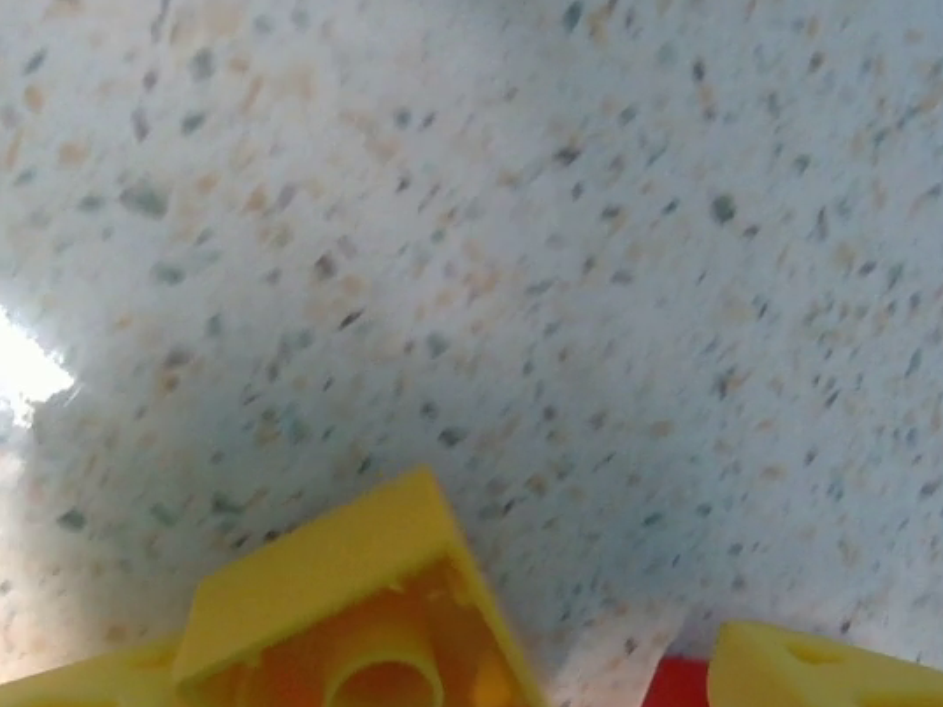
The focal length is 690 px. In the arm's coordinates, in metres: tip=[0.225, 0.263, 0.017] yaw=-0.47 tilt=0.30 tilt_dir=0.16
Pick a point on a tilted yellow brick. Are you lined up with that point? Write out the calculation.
Tilted yellow brick: pixel (371, 674)
Going straight down, the gripper lands at: (479, 655)
Gap right in the image ≈ -0.015 m
Gap up in the image ≈ 0.008 m, ignoring height (the point only appears below the landing spot because of the viewpoint)
Image right, in the arm's axes = (cos(yaw), sin(yaw)) = (cos(-0.47), sin(-0.47)) = (0.892, -0.453)
Image up, in the arm's axes = (-sin(yaw), cos(yaw)) = (0.453, 0.892)
Move = gap right × image right + gap up × image up = -0.015 × (0.892, -0.453) + 0.008 × (0.453, 0.892) = (-0.010, 0.014) m
Target = tip + move = (0.225, 0.263) + (-0.010, 0.014) = (0.215, 0.277) m
Distance to move = √((-0.010)² + 0.014²) = 0.017 m
Lined up (within 0.02 m)? 0.017 < 0.02, so yes
